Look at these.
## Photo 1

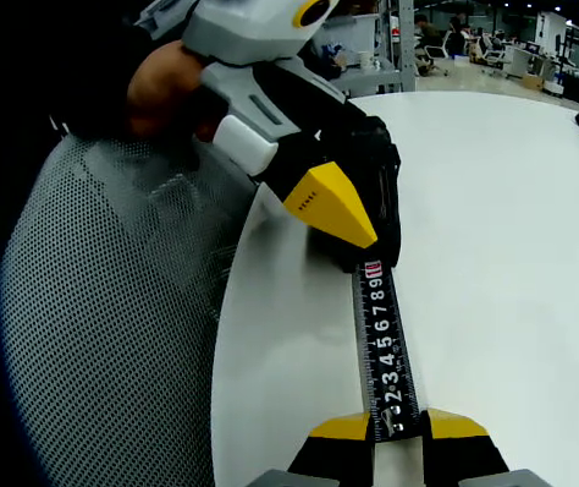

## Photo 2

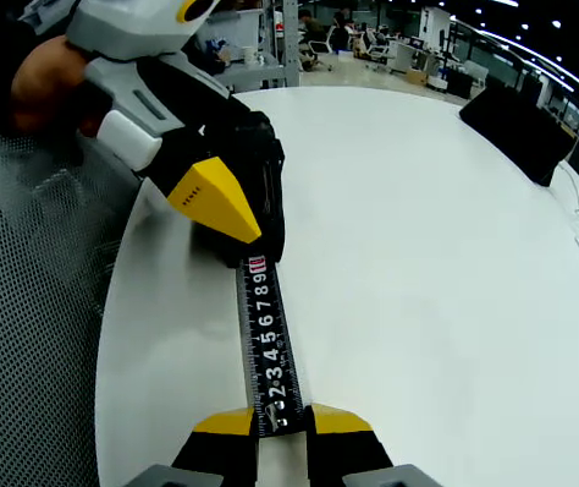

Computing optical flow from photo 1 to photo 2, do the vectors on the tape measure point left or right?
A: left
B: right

A

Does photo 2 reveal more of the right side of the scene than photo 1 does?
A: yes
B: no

A

